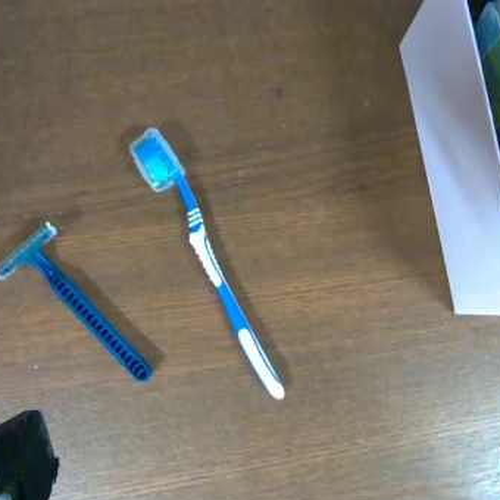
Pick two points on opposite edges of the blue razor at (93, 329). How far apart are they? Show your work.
Actual size ≈ 11.0 cm
Endpoints: (20, 246), (138, 380)
Size in pixels = √((138 - 20)² + (380 - 246)²) = 179 px
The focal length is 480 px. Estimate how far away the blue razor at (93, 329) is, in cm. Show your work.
Distance from the camera = focal length × actual size / size in pixels = 480 × 11.0 / 179 = 29.5 cm
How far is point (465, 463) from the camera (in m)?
0.309
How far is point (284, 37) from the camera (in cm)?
32.9
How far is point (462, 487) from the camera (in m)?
0.307
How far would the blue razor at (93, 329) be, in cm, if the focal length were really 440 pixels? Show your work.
Distance from the camera = focal length × actual size / size in pixels = 440 × 11.0 / 179 = 27.0 cm
